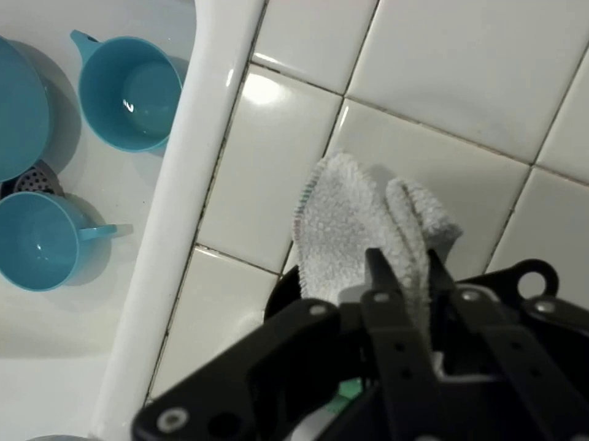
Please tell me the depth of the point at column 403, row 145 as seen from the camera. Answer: about 25.2 cm
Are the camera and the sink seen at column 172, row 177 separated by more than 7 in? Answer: yes
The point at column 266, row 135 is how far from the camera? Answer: about 26.3 cm
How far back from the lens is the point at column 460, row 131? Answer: about 24.5 cm
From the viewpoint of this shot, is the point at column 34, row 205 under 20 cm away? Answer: no
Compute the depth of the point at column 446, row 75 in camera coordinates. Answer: about 24.1 cm
